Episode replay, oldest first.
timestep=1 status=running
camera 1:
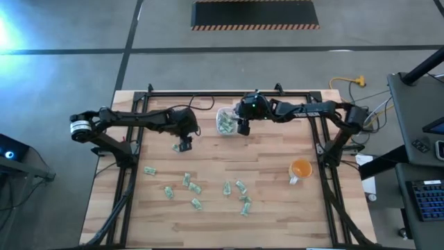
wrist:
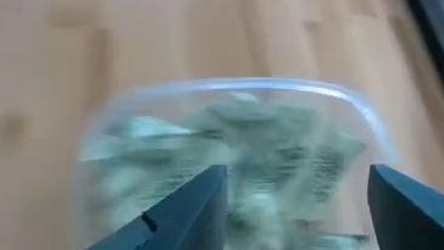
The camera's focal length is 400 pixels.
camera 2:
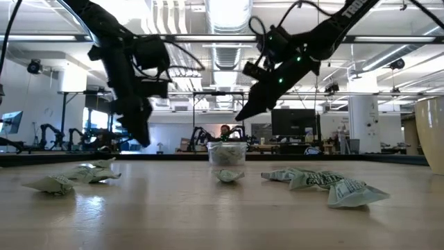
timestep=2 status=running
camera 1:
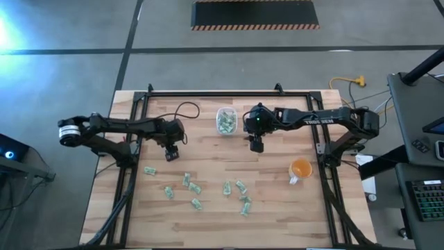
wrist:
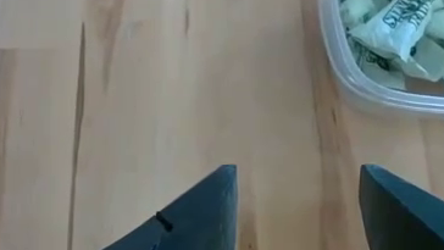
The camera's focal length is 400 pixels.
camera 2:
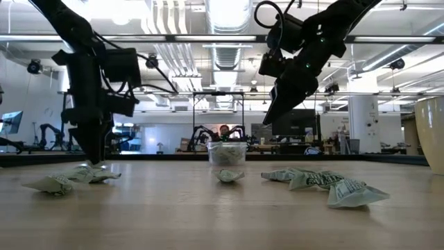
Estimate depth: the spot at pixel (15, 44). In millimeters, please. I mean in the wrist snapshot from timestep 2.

About 221 mm

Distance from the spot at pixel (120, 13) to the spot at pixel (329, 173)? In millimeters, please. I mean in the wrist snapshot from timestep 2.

About 141 mm

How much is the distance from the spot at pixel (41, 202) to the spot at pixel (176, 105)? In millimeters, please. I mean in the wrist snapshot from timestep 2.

About 77 mm

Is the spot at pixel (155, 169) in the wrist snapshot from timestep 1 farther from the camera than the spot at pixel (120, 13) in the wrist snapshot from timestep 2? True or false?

False

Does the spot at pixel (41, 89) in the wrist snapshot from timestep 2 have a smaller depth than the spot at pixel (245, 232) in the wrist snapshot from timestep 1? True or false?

False

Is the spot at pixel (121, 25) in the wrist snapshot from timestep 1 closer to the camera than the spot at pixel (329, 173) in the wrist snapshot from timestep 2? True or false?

False

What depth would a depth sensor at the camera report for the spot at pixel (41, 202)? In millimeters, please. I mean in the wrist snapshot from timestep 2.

About 198 mm

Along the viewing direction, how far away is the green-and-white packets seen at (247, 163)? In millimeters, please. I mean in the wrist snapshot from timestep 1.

About 184 mm

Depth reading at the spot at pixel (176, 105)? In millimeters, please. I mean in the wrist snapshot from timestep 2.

About 206 mm

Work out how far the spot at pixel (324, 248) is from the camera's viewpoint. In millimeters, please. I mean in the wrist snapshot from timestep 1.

About 170 mm

